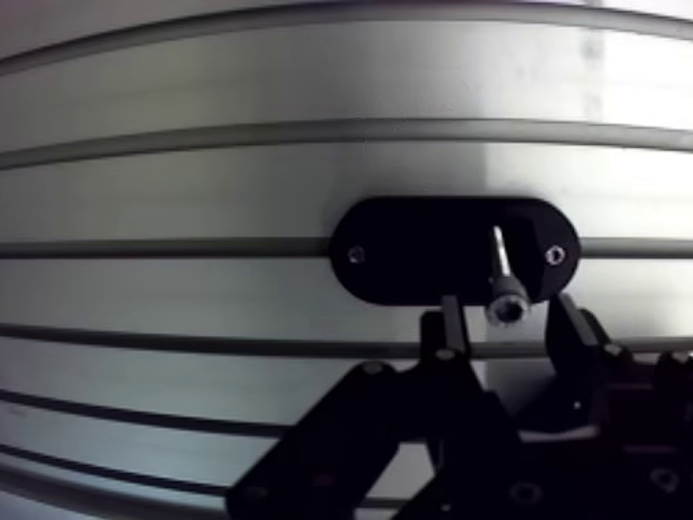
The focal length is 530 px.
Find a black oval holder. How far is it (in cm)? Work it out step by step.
Location: (411, 252)
Edges: (329, 251), (580, 251)
Apparent size = 580 - 329 = 251 px
Real size ≈ 10.4 cm
Depth = focal length · real size / apparent size = 530 · 10.4 / 251 = 22.0 cm
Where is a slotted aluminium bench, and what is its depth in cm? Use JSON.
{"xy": [176, 180], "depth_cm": 21.9}
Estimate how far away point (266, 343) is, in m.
0.250
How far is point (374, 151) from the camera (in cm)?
21.4
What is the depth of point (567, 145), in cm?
21.1
